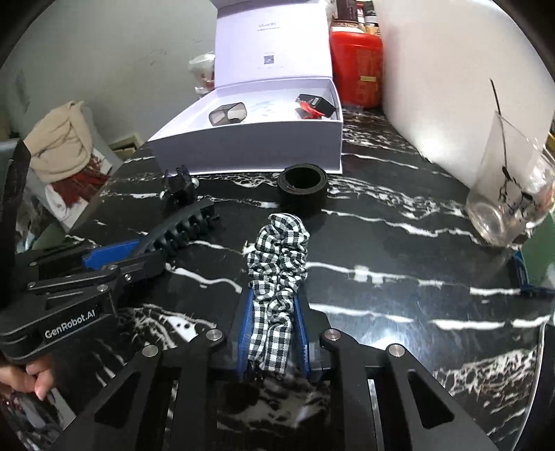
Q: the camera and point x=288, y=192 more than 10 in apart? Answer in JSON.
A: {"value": false}
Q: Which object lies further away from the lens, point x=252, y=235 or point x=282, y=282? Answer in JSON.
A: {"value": "point x=252, y=235"}
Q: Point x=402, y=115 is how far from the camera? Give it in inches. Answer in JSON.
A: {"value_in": 9.2}
